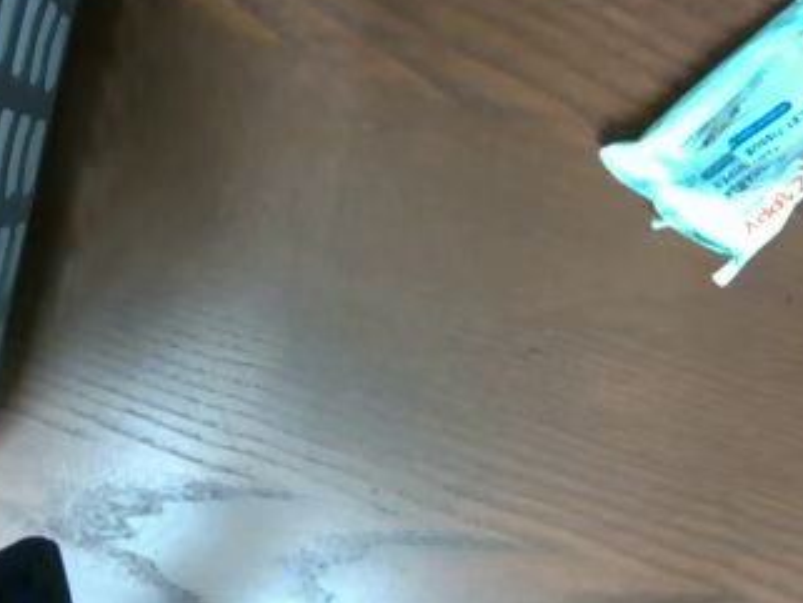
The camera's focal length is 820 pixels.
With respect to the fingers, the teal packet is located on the right.
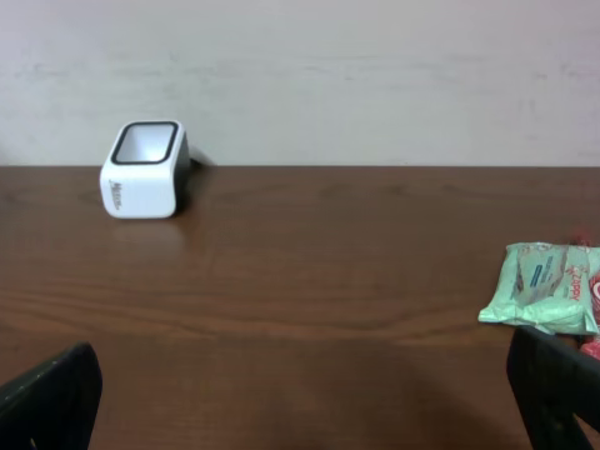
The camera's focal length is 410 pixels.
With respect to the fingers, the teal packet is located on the right.
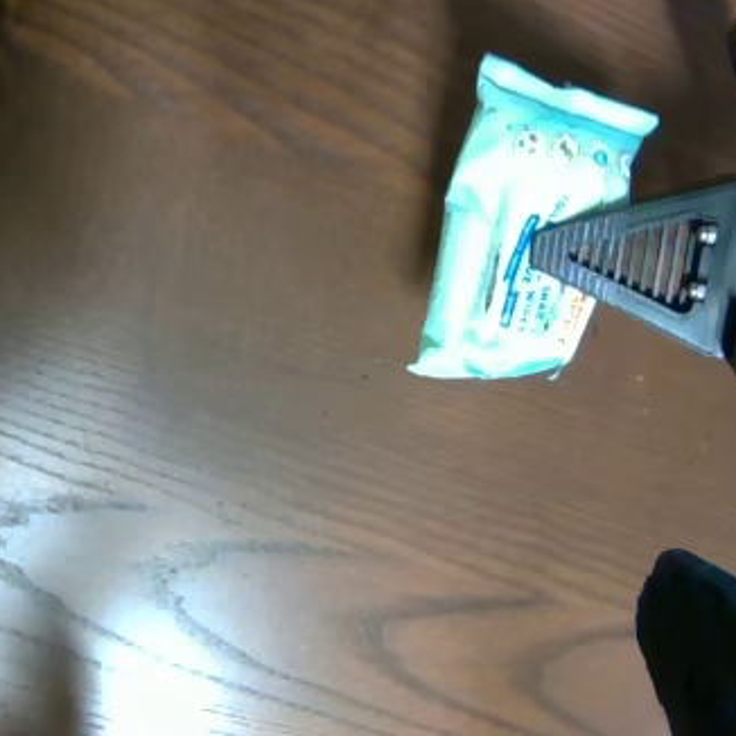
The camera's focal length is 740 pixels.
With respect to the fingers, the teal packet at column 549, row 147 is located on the right.
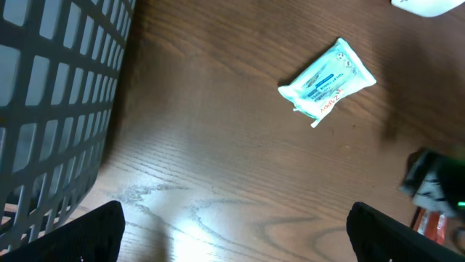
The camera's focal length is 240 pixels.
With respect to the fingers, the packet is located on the right.
